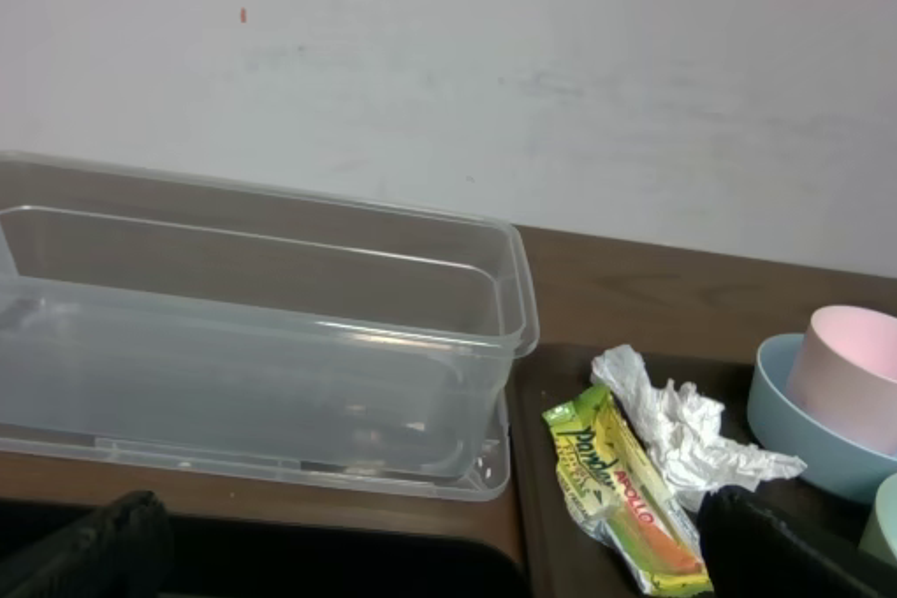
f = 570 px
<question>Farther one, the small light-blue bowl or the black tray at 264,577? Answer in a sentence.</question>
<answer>The small light-blue bowl, it's more distant.</answer>
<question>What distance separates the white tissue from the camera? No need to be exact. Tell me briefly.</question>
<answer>Maybe 32 cm.</answer>
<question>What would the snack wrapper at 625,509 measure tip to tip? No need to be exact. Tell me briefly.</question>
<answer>Approximately 12 cm.</answer>
